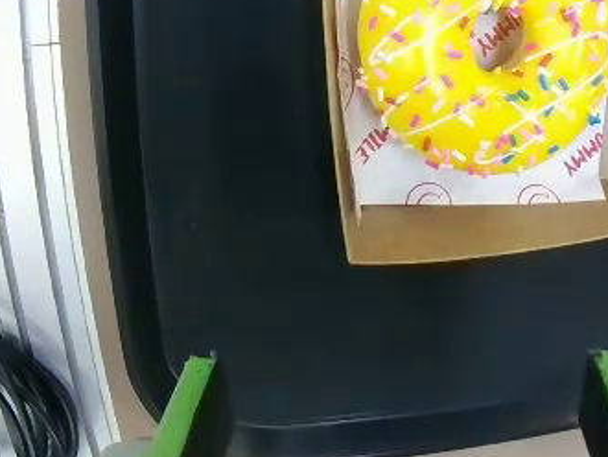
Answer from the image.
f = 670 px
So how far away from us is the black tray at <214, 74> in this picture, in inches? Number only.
9

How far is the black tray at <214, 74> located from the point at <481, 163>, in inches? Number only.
4

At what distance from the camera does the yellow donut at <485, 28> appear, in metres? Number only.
0.20

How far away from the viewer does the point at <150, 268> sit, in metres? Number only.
0.25

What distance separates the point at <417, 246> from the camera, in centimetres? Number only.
23

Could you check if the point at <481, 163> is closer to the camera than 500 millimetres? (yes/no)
yes

